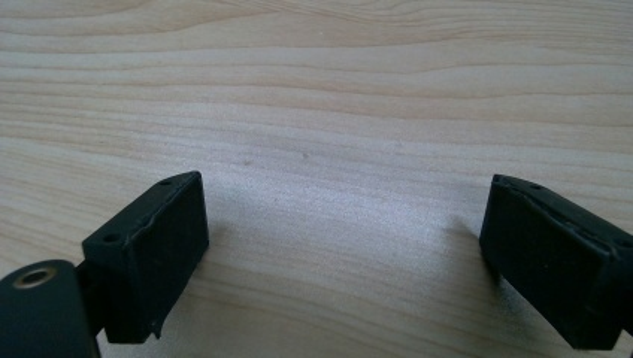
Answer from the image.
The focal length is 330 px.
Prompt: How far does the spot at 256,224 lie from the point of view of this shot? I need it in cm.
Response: Approximately 10.3 cm.

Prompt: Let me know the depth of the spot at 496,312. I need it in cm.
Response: Roughly 9.1 cm from the viewpoint.

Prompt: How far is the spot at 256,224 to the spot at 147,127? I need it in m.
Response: I'd say 0.057 m.

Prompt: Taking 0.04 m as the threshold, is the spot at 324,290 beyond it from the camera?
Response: yes

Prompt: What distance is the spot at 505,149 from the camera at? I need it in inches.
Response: I'd estimate 4.5 in.

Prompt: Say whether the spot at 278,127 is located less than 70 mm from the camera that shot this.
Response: no

